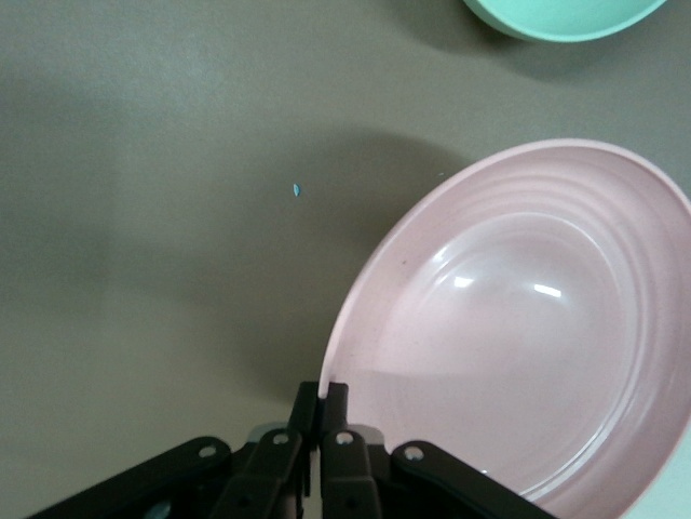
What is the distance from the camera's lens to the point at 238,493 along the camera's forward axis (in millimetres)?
88

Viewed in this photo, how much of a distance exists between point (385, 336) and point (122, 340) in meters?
0.21

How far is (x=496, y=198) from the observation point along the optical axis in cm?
18.0

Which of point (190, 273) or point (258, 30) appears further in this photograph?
point (190, 273)

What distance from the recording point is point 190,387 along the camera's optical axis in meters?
0.31

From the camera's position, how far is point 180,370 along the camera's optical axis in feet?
1.00

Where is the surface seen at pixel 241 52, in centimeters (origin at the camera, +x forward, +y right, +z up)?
(25.1, -6.5, 12.7)

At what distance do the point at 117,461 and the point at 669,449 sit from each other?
1.197 ft

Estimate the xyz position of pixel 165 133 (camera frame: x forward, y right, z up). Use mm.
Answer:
(261, -115, 82)

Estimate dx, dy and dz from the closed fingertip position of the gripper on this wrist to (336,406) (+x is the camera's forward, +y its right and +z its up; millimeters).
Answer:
(-23, 6, 14)

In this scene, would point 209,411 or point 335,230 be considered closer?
point 335,230

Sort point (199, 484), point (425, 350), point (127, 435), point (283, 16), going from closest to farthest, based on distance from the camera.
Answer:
point (199, 484)
point (425, 350)
point (283, 16)
point (127, 435)

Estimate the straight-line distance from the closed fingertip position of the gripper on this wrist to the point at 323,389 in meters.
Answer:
0.02

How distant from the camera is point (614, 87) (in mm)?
262

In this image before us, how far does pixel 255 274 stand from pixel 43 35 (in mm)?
187

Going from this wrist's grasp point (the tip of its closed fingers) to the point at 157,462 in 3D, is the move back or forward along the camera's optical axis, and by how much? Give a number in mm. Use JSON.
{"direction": "back", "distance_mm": 59}

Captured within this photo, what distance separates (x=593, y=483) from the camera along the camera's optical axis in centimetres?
21.7

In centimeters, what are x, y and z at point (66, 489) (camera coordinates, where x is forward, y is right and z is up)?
(32.8, -22.3, -17.7)

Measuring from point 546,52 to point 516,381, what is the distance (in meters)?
0.20

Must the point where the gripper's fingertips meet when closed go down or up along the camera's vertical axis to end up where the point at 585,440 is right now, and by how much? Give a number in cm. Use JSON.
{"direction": "down", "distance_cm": 3.3}

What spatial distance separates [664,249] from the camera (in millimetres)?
196

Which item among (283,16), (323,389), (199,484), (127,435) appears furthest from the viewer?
(127,435)

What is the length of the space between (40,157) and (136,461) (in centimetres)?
23.1

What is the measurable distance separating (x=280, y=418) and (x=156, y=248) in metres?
0.15

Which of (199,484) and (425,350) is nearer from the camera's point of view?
(199,484)

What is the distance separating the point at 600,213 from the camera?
191 millimetres

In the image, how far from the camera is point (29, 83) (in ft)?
0.82
